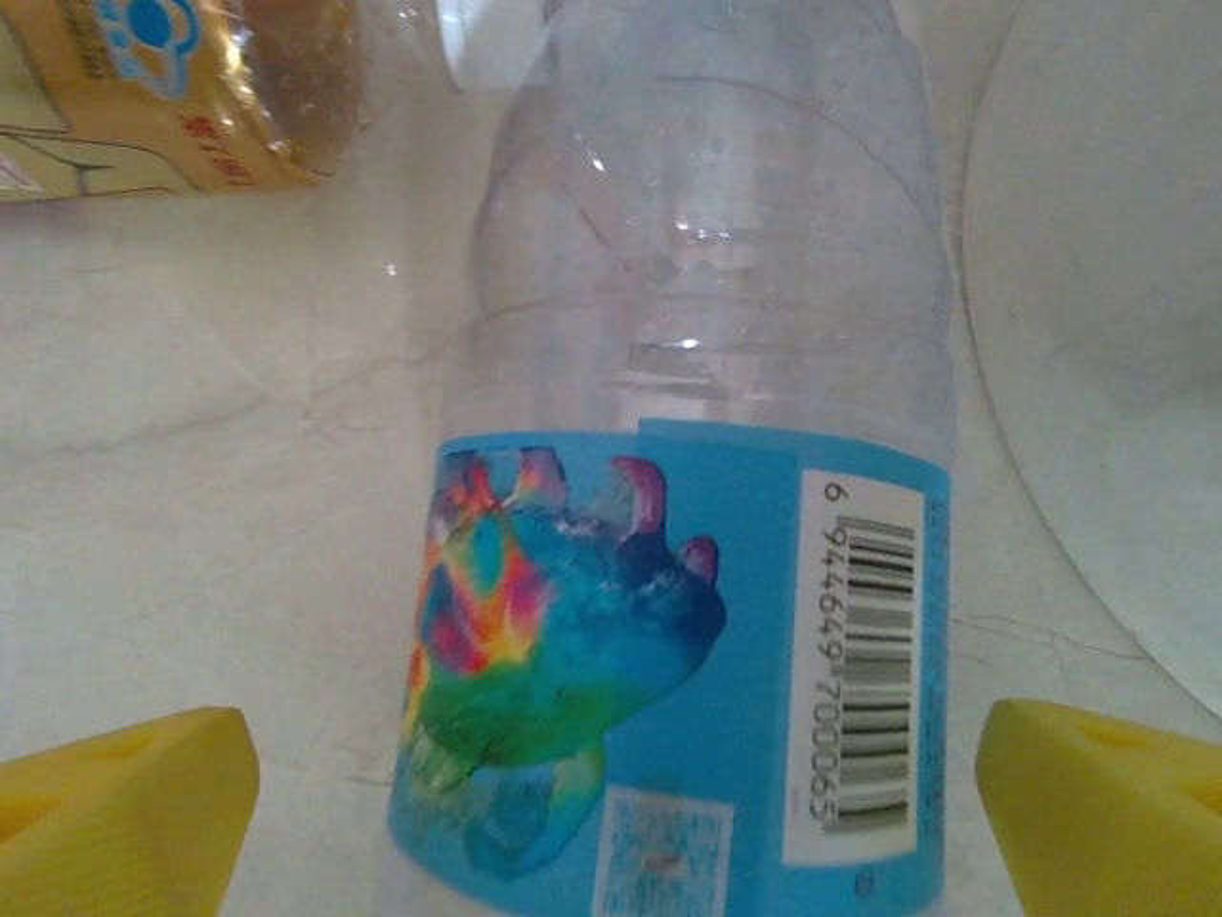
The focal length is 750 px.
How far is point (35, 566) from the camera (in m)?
0.147
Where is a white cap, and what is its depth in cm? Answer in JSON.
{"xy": [489, 37], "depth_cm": 12.1}
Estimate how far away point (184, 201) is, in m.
0.159
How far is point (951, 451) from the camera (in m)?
0.142
